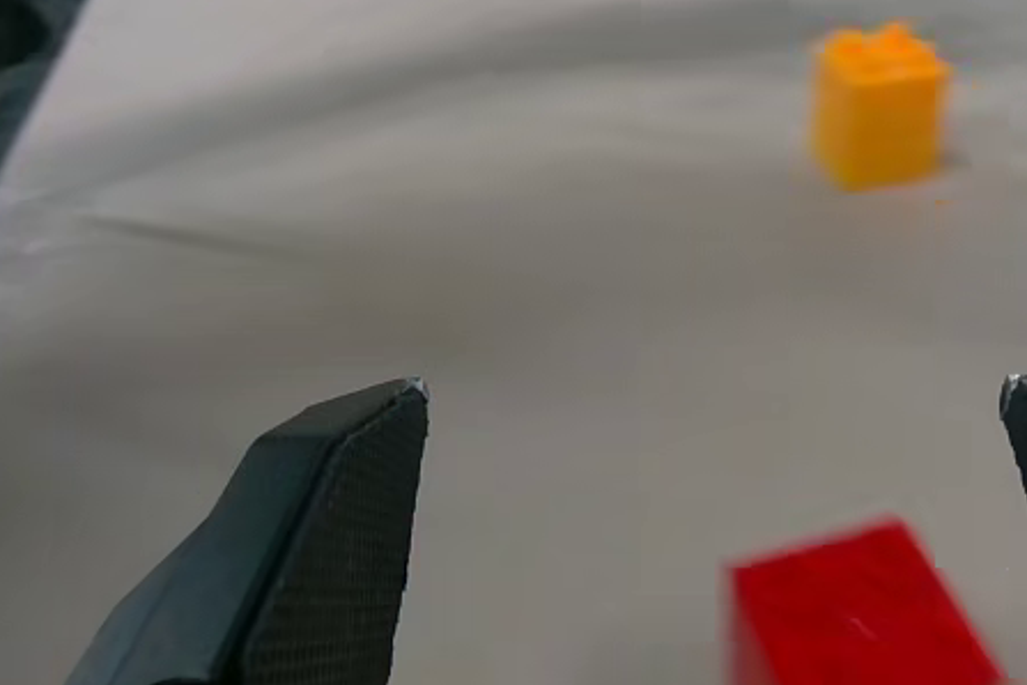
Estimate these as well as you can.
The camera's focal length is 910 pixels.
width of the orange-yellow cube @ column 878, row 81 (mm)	38
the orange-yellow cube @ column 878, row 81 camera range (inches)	10.6
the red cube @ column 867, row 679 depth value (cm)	13.3
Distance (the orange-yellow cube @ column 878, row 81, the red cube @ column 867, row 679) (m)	0.187
